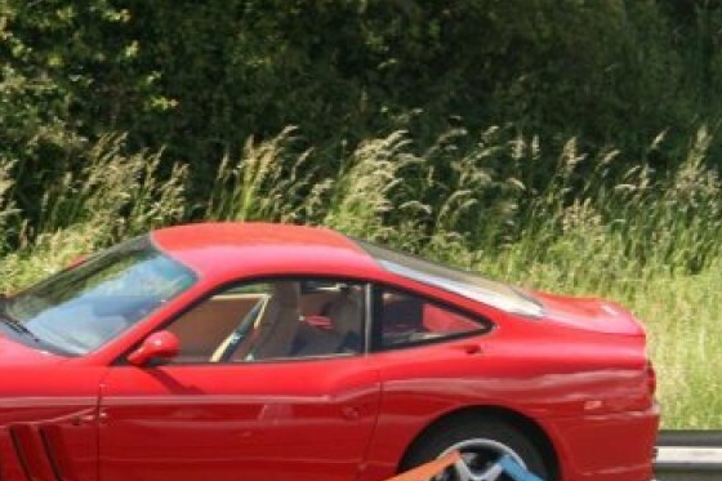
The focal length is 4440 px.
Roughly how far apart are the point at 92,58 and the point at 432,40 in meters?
4.25

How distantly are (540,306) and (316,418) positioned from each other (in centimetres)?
203

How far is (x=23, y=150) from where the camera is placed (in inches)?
1378

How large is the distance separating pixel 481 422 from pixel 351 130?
1807cm

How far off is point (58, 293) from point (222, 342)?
131cm

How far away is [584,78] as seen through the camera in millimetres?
39632

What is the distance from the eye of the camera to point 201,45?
36310 mm

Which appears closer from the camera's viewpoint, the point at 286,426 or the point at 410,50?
the point at 286,426

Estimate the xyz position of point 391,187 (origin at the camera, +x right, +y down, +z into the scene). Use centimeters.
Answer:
(25, -43, 3652)

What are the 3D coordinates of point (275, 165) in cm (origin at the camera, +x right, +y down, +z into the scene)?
(-69, -60, 3569)

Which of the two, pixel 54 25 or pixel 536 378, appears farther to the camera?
pixel 54 25

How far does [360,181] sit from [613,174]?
12.7 ft

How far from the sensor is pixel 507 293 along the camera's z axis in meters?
20.4

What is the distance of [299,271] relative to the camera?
19264 millimetres

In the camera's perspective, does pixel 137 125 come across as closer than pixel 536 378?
No

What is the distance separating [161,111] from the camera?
35954 millimetres

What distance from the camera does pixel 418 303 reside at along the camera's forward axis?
768 inches

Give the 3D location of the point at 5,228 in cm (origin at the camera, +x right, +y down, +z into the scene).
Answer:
(-274, -9, 3423)

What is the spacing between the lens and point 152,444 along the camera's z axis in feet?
60.4

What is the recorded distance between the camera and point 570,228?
120ft

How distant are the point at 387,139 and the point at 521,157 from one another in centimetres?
201
